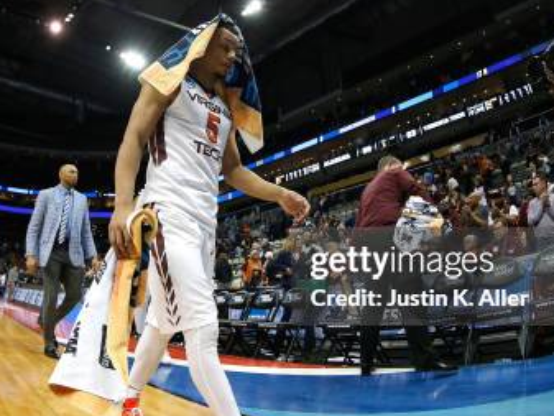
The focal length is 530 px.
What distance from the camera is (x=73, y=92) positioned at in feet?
87.8

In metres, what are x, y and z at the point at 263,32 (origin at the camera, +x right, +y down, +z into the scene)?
(-0.57, -7.19, 21.33)

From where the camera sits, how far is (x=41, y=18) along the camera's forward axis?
18.6 meters

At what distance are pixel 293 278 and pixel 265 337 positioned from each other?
84 centimetres

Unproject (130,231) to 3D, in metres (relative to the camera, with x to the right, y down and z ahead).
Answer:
(-0.58, 0.09, 2.03)

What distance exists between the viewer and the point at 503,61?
16998mm

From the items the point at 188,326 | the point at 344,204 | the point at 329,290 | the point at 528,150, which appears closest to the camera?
the point at 188,326

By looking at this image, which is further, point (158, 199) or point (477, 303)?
point (477, 303)

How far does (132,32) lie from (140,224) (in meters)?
21.5

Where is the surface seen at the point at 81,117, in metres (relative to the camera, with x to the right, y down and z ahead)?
(-10.64, -4.89, 27.42)

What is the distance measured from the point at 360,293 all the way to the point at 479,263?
983mm

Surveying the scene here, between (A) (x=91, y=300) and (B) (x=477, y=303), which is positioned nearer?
(A) (x=91, y=300)

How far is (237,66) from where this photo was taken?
247cm

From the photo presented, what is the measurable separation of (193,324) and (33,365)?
117 inches

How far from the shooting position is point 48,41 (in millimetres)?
22540

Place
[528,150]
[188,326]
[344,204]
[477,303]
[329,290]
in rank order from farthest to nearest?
[344,204] > [528,150] > [329,290] > [477,303] > [188,326]

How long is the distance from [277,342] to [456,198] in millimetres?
3616

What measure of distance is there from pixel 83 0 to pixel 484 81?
46.0 ft

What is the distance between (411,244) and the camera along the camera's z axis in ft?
14.9

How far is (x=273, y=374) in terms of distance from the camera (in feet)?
16.3

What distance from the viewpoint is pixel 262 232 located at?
17.7 metres

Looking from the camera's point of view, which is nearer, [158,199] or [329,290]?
[158,199]

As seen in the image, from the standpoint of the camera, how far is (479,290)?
14.8ft
